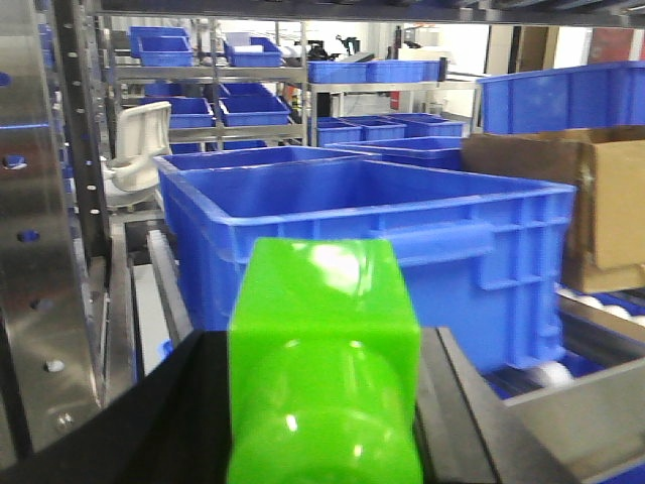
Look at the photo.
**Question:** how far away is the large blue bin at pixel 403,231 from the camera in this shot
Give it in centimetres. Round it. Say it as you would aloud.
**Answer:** Forty-one centimetres.

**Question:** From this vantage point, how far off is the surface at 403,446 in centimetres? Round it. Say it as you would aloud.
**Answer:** Seven centimetres.

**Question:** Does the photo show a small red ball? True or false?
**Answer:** False.

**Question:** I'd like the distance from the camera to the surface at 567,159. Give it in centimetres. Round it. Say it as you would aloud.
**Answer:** Sixty-one centimetres.

